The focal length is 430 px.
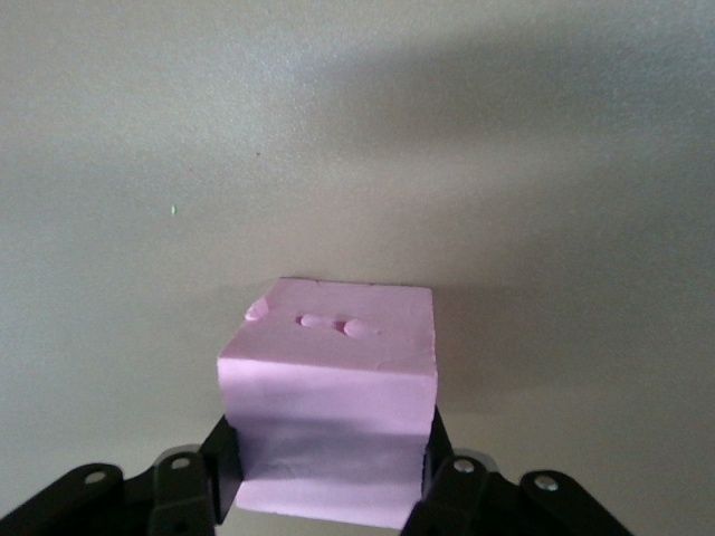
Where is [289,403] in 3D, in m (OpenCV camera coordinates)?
(-0.021, 0.039, 0.128)

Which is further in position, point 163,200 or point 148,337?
point 148,337

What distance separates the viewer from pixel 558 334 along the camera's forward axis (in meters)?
0.171

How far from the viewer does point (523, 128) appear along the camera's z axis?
146 mm

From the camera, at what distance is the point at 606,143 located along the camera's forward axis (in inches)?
5.69

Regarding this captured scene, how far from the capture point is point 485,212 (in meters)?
0.158

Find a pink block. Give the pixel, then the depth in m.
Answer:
[331,379], 0.123 m

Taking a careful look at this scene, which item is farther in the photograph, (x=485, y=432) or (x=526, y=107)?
(x=485, y=432)

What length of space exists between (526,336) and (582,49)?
10.3 centimetres

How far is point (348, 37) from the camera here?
0.143m

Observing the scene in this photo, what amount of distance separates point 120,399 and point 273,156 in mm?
146

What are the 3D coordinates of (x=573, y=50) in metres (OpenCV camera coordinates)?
(0.067, -0.070, 0.136)

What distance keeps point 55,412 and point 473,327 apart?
0.213m

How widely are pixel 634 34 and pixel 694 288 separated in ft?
0.302

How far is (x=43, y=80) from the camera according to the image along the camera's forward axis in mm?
160

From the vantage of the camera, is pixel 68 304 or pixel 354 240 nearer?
pixel 354 240

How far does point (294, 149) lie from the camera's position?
6.22 inches

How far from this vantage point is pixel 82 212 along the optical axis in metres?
0.178
